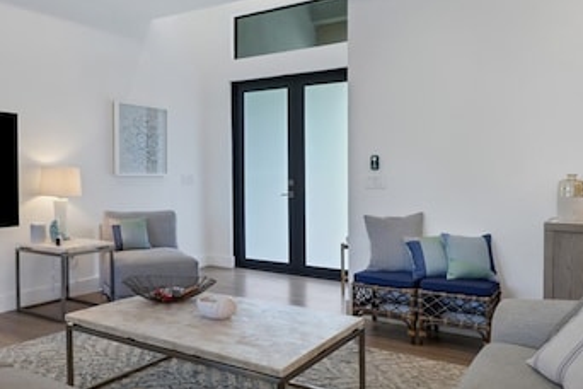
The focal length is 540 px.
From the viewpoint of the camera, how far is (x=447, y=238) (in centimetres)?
396

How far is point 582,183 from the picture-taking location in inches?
144

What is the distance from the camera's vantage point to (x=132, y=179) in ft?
18.4

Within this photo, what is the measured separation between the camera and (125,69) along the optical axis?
18.0ft

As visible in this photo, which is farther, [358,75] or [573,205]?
[358,75]

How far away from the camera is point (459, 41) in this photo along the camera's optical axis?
13.6 feet

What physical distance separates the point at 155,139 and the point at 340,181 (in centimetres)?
211

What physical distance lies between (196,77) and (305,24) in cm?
150

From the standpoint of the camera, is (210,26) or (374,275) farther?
(210,26)

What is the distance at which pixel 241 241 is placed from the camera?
6.74 metres

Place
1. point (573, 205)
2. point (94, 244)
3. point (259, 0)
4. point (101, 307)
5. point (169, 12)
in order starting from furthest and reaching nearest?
point (259, 0) > point (169, 12) > point (94, 244) > point (573, 205) > point (101, 307)

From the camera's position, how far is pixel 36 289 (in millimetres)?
4526

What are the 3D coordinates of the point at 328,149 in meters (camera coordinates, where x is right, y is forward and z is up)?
(0.39, 6.10, 0.50)

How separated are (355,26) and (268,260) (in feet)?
10.2

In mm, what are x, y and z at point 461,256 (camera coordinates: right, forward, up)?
(1145, 3829, -431)

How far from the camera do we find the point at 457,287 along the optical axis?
3.67m

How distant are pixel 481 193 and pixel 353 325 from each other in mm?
1928

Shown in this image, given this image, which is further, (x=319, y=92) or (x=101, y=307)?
(x=319, y=92)

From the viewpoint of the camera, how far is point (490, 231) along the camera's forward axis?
404 centimetres

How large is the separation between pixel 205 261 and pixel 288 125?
2035 mm

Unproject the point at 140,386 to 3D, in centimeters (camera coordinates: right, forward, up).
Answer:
(-83, 284, -105)

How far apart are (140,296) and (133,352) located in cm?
55

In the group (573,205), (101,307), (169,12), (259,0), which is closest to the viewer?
(101,307)
